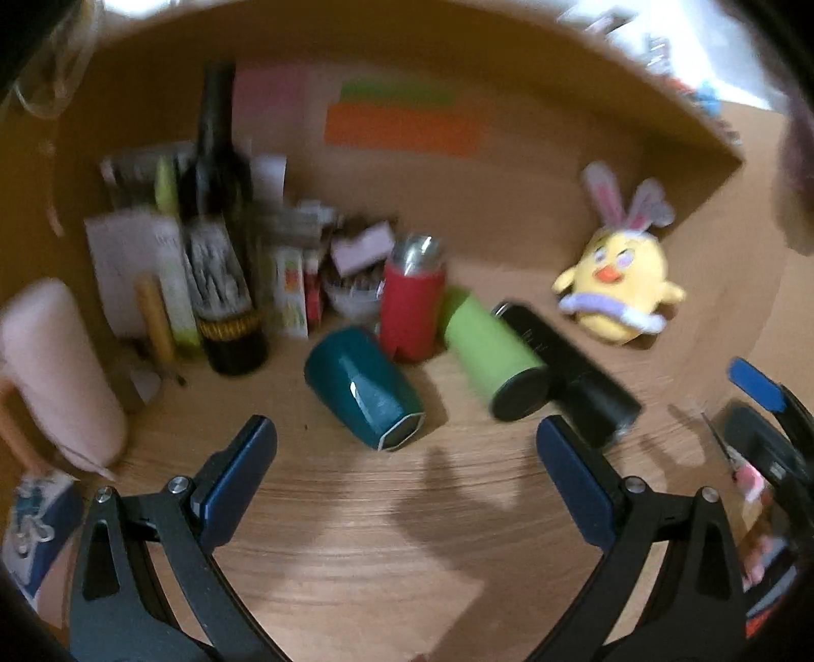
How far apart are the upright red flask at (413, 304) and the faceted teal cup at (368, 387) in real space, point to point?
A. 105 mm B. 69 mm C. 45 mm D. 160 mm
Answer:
A
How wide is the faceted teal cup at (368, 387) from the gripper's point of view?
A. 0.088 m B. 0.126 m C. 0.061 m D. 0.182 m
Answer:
C
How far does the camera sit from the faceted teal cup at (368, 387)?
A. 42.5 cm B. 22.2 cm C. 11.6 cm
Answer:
B
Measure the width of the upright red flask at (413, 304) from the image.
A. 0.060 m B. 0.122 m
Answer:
A
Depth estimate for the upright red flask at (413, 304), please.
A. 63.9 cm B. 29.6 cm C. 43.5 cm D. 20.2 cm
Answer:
B
